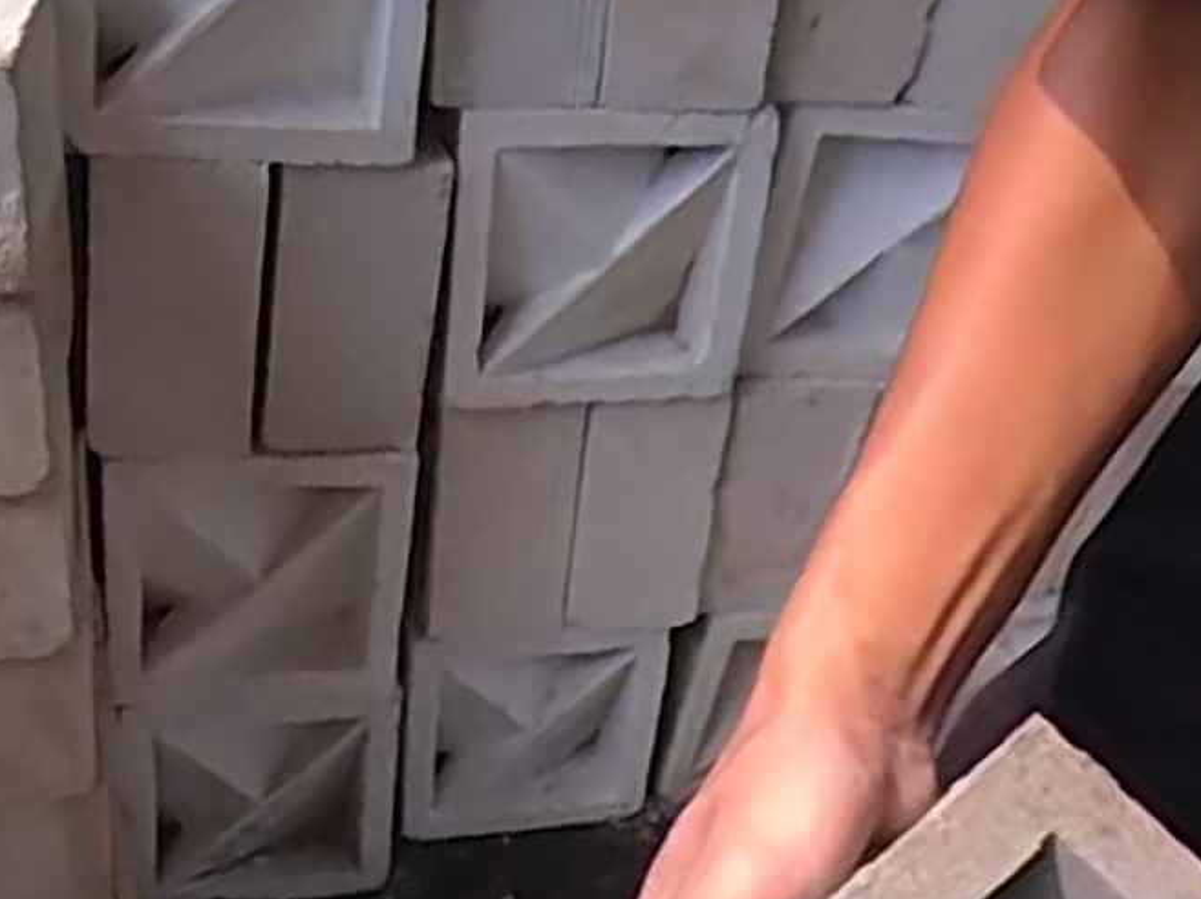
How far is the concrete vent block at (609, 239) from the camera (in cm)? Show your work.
Edges: (451, 253), (758, 253)
Physical size ≈ 19.7 cm
Apparent size = 758 - 451 = 307 px
Focal length ≈ 1400 px
Depth = focal length · physical size / apparent size = 1400 · 19.7 / 307 = 89.8 cm
